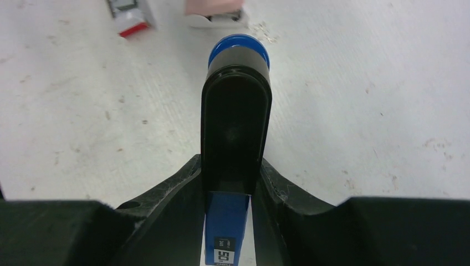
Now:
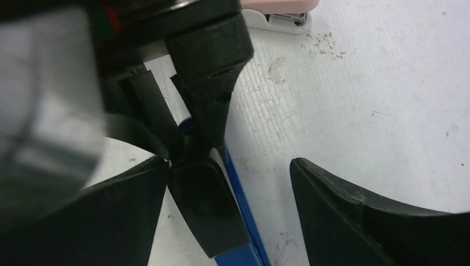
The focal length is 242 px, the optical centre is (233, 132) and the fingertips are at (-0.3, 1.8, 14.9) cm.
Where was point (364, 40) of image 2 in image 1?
[292, 25]
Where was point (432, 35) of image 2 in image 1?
[346, 13]
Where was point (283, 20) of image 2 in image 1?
[223, 18]
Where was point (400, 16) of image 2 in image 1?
[319, 1]
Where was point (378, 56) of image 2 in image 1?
[305, 36]
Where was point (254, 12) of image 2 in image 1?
[198, 16]
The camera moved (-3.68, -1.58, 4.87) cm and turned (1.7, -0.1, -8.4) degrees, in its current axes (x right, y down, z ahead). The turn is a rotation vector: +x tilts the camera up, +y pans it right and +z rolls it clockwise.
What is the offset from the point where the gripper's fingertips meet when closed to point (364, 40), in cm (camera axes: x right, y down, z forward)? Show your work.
Same point in image 1: (292, 25)
Lens distortion: small
With the camera's turn undone = (292, 25) rotated by (-1.7, 0.1, 8.4) degrees = (306, 43)
Disparity in x = 306 - 364 = -58 px
Pixels from centre = 306 - 233 = 73 px
Depth = (focal length * move right - pixels from centre * move ahead) / disparity = (242 * (-3.68) - 73 * 4.87) / (-58) = (-890.56 - 355.51) / (-58) = -1246.07 / (-58) = 21.5 cm
Right of the camera ≈ 11.8 cm
Down from the camera ≈ -8.3 cm
From the fingertips = (right, down, depth) - fingertips = (11.8, -8.3, 21.5) - (-0.3, 1.8, 14.9) = (12.1, -10.1, 6.6) cm
Between the fingers? no
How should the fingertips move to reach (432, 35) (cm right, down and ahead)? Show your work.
Same point in image 1: (346, 13)
Lens distortion: small
With the camera's turn undone = (346, 13) rotated by (-1.7, 0.1, 8.4) degrees = (361, 39)
Disparity in x = 361 - 432 = -71 px
Pixels from centre = 361 - 233 = 128 px
Depth = (focal length * move right - pixels from centre * move ahead) / disparity = (242 * (-3.68) - 128 * 4.87) / (-71) = (-890.56 - 623.36) / (-71) = -1513.92 / (-71) = 21.3 cm
Right of the camera ≈ 17.9 cm
Down from the camera ≈ -8.7 cm
From the fingertips = (right, down, depth) - fingertips = (17.9, -8.7, 21.3) - (-0.3, 1.8, 14.9) = (18.2, -10.5, 6.4) cm
Between the fingers? no
